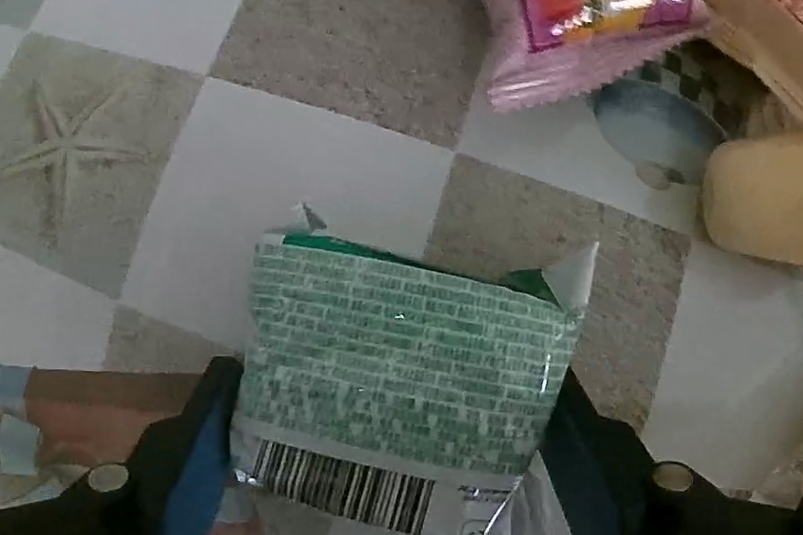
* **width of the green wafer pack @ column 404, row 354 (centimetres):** 6
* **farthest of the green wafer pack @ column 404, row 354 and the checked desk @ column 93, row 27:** checked desk
